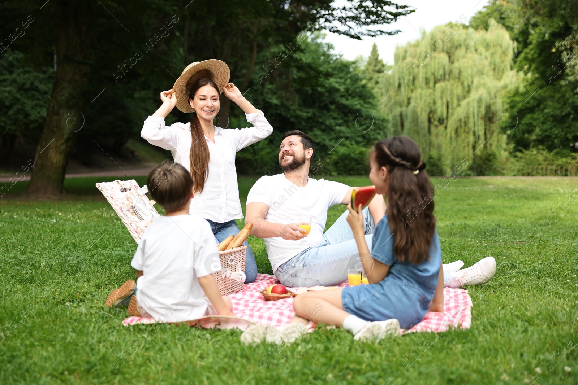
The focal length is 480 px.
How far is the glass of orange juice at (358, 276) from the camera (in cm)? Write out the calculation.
Edge pixels: (347, 281), (368, 281)
Physical span ≈ 16.8 cm
Span in pixels = 368 - 347 = 21 px
Distance = focal length · physical span / span in pixels = 480 · 16.8 / 21 = 384.0 cm
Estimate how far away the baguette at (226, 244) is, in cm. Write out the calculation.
Edge pixels: (217, 250), (234, 236)
Physical span ≈ 19.8 cm
Span in pixels = √((234 - 217)² + (250 - 236)²) = 22 px
Distance = focal length · physical span / span in pixels = 480 · 19.8 / 22 = 432.0 cm
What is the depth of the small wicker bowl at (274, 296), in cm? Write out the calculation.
Edge pixels: (259, 292), (293, 295)
Physical span ≈ 28.0 cm
Span in pixels = √((293 - 259)² + (295 - 292)²) = 34 px
Distance = focal length · physical span / span in pixels = 480 · 28.0 / 34 = 395.3 cm
